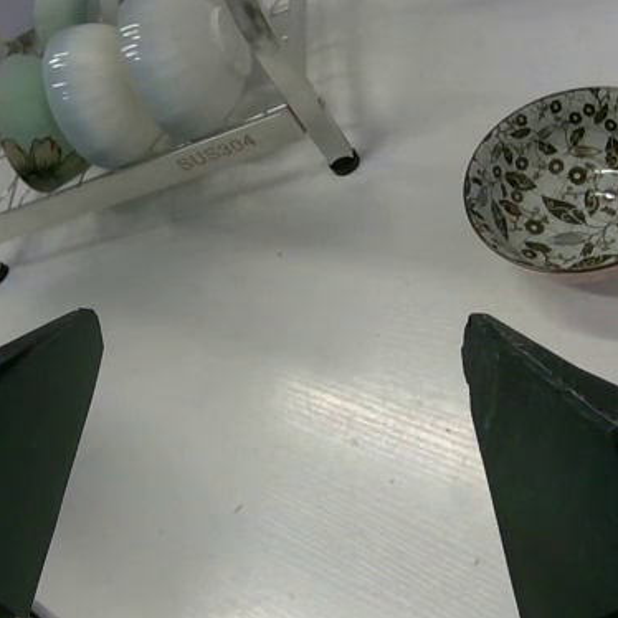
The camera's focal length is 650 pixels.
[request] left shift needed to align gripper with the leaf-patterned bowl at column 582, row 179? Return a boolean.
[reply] False
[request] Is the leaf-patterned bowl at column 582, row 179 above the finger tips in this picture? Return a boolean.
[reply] True.
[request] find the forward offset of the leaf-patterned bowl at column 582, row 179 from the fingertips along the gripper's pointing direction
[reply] That'd be 0.196 meters.
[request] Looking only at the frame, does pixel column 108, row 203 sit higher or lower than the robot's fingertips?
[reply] In the frame, pixel column 108, row 203 appears higher than the robot's fingertips.
